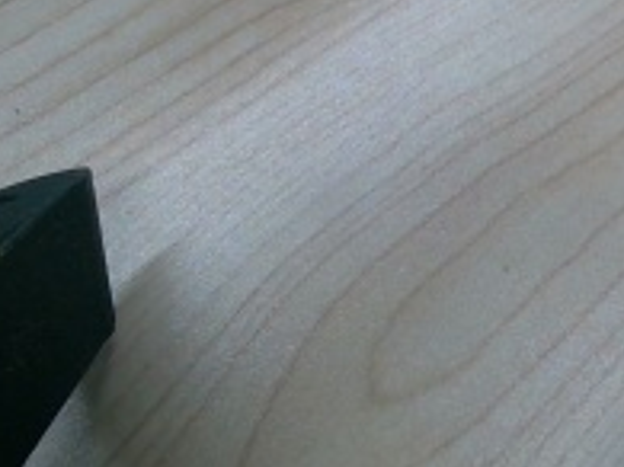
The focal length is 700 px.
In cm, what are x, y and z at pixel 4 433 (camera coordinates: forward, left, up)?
(7.7, 3.2, -2.1)

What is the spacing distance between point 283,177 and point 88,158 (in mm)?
35

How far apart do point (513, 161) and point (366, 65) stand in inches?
1.32

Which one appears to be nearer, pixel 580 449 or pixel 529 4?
pixel 580 449

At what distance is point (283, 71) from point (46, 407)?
7.3 cm

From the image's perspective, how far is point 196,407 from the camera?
109 millimetres

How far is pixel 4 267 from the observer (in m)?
0.075

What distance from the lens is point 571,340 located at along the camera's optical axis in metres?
0.107

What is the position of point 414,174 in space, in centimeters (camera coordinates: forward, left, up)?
(12.0, -1.8, 1.0)

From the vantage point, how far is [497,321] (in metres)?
0.109

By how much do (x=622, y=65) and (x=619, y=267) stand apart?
1.63 inches

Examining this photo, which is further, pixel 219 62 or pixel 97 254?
pixel 219 62

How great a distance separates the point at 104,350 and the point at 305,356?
31 mm

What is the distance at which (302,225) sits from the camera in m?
0.119

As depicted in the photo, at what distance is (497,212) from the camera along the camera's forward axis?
116 millimetres

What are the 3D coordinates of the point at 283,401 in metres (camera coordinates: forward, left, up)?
(0.108, 0.004, -0.025)

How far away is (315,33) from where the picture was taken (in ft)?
0.439

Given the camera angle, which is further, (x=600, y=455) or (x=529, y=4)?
(x=529, y=4)

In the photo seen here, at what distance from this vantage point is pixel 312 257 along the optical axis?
11.6cm

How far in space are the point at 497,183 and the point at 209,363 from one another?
0.184ft

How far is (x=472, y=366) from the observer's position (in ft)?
0.351
